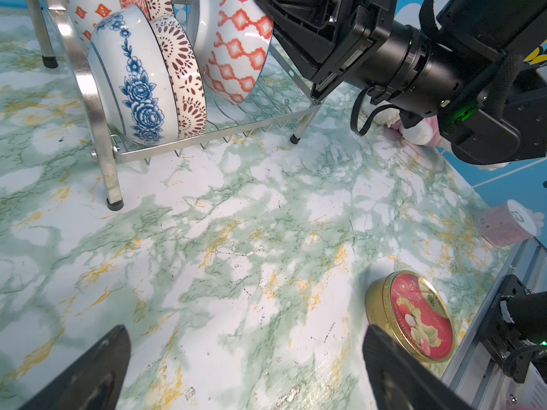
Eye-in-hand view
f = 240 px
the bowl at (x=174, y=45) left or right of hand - Left.
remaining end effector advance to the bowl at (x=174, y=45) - 17.9 centimeters.
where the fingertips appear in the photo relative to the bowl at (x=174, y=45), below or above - Below.
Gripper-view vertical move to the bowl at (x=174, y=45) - Up.
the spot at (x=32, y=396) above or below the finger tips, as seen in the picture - Below.
